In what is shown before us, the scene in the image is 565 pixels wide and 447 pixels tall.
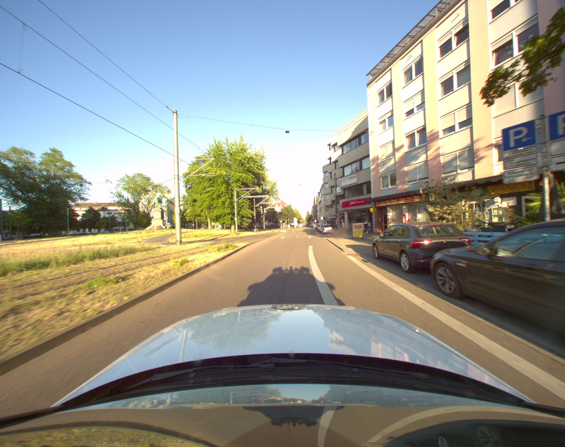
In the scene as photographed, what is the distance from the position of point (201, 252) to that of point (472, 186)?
41.0ft

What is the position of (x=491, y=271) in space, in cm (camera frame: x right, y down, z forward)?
(317, 71, 321)

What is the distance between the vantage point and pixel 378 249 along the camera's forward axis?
8575 millimetres

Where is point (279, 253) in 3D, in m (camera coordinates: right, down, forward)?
(-0.16, 1.59, 11.58)

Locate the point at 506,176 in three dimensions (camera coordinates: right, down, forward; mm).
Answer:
(5758, -1186, 5427)

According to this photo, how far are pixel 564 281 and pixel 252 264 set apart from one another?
24.3ft

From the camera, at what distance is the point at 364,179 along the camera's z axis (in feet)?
108

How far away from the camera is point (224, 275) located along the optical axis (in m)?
6.64

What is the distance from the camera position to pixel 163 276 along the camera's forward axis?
6.41m

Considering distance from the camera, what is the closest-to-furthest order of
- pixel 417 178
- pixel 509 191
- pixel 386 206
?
pixel 509 191 → pixel 417 178 → pixel 386 206

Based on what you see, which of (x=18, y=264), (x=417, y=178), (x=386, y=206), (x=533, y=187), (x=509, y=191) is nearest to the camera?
(x=18, y=264)

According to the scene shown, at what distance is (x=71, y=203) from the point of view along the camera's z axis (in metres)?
56.3

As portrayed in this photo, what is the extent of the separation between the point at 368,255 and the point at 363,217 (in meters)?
34.7

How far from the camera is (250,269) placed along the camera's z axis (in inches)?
289

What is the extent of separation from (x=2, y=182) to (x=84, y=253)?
58667 mm

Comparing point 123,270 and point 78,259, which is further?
point 78,259

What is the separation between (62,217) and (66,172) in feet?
40.9

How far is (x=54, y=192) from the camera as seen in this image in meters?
50.4

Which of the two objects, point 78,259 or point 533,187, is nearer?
point 78,259

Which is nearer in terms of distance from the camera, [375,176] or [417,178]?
[417,178]

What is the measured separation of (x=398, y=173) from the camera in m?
20.2

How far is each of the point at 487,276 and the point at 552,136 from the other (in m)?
4.27

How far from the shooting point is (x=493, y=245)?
3.41 m
